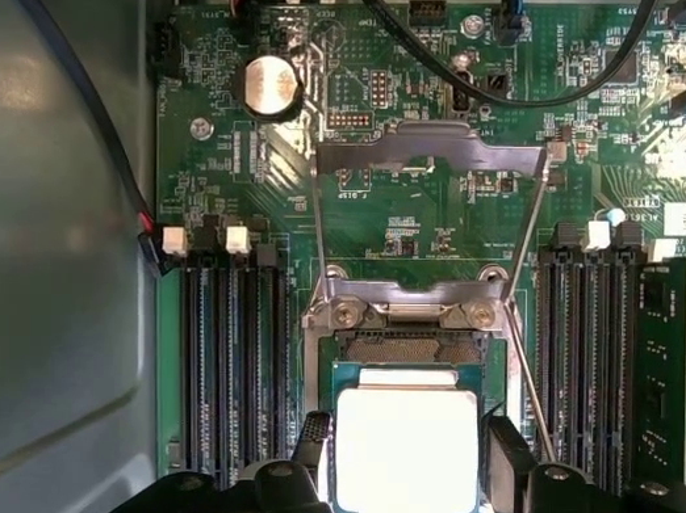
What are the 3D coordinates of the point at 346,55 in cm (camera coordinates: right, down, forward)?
(0.1, -7.0, 18.3)

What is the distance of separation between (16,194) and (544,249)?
0.15 m

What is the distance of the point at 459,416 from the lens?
0.455 ft

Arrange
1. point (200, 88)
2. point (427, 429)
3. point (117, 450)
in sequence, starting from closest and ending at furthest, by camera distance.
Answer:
1. point (427, 429)
2. point (117, 450)
3. point (200, 88)

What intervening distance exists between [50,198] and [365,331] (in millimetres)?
100

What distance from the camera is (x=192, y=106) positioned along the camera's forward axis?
186 mm

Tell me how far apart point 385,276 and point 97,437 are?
0.335 ft

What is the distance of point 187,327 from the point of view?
0.18m

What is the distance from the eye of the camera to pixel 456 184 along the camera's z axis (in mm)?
180

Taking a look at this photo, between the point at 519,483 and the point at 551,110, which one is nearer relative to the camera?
the point at 519,483

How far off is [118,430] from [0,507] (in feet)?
0.17

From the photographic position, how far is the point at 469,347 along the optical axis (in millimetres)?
174

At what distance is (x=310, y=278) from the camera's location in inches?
7.16

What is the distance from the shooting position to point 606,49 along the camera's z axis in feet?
0.58

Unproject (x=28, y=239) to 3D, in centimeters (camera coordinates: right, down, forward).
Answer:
(-7.3, -0.4, 12.2)

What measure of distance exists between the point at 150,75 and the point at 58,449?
0.405 feet

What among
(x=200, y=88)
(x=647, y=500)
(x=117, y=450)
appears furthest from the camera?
(x=200, y=88)

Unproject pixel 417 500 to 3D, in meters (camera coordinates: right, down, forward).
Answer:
(0.020, 0.066, 0.136)

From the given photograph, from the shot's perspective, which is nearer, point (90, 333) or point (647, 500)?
point (647, 500)

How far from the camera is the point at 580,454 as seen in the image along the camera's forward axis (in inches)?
6.75

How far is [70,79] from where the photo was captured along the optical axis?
0.458 ft

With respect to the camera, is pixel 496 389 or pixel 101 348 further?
pixel 496 389

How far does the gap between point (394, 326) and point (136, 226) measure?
0.09 m
